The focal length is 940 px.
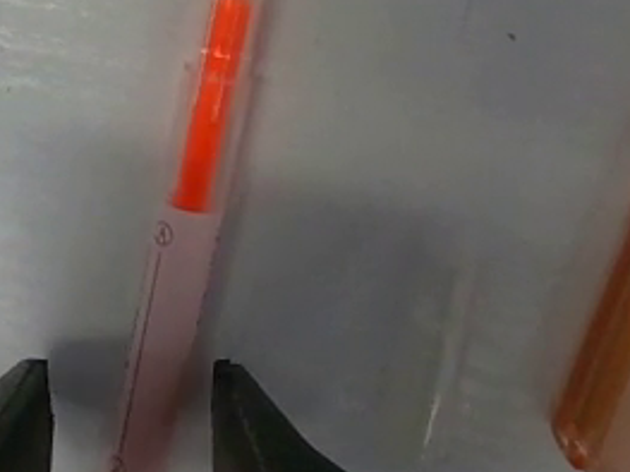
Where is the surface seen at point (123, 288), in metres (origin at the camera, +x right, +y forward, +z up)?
(-0.030, 0.144, -0.008)

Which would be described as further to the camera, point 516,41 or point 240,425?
point 516,41

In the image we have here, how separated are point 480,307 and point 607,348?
0.019 metres

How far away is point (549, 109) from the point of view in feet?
0.465

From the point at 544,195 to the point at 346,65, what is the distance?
0.036 meters

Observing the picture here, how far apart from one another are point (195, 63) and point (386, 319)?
0.163 feet

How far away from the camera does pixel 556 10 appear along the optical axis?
13.7 centimetres

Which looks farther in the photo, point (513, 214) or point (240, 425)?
point (513, 214)

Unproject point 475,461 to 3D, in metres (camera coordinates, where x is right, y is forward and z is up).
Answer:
(0.026, 0.160, -0.037)

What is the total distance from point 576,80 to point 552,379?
1.87 inches

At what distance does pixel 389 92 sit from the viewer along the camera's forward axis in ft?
0.454

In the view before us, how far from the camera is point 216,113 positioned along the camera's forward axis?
0.135 m

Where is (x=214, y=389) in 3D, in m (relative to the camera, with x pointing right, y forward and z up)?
(-0.016, 0.146, -0.024)

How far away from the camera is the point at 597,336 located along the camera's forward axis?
149mm

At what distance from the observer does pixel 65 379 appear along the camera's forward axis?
5.82 inches

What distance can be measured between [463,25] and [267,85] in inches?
1.12

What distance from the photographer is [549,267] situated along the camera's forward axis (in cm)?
15.0

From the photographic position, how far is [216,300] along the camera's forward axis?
146 mm

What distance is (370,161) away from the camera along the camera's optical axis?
14.1 cm

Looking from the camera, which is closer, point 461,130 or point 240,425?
point 240,425
